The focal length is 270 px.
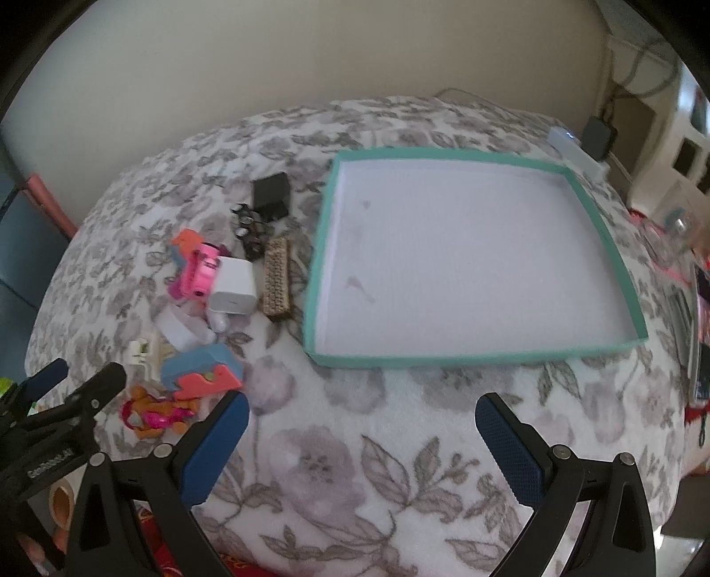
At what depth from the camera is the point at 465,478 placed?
0.492 ft

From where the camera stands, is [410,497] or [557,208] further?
[557,208]

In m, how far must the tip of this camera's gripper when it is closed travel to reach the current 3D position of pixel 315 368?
0.080

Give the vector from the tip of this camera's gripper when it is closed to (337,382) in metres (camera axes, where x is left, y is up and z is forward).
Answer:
(0.017, -0.014, 0.064)

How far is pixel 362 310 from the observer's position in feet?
0.705

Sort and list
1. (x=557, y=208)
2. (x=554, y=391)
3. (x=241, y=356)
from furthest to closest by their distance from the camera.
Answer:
1. (x=557, y=208)
2. (x=241, y=356)
3. (x=554, y=391)

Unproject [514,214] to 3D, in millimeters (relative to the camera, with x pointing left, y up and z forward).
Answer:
(-162, 103, 241)

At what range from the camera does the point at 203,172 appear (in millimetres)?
372

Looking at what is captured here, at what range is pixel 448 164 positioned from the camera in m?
0.271

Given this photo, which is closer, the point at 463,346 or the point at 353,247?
the point at 463,346

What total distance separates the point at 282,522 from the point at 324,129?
1.630 feet

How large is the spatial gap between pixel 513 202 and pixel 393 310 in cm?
18.9

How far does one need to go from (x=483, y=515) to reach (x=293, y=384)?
17.1 cm

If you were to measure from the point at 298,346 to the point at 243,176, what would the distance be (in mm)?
282

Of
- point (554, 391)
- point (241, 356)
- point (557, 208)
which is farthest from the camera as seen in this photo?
point (557, 208)

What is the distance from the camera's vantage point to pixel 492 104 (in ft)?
1.247

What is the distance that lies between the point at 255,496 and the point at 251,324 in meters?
0.144

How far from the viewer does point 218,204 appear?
0.317m

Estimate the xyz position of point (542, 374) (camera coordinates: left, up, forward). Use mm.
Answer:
(-140, -47, 173)

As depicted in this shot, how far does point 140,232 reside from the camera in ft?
1.080

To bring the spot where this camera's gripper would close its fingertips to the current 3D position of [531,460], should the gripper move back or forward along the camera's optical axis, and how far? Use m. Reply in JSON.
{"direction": "back", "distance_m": 0.067}

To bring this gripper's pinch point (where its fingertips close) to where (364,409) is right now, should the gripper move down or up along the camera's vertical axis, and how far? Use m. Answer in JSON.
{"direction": "down", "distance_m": 0.031}

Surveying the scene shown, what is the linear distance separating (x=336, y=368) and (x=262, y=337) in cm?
7.0

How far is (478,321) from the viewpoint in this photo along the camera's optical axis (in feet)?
0.650

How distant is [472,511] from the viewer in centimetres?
13.7

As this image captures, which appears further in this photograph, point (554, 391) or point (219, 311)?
point (219, 311)

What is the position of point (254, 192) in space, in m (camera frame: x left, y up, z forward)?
(0.119, 0.136, 0.270)
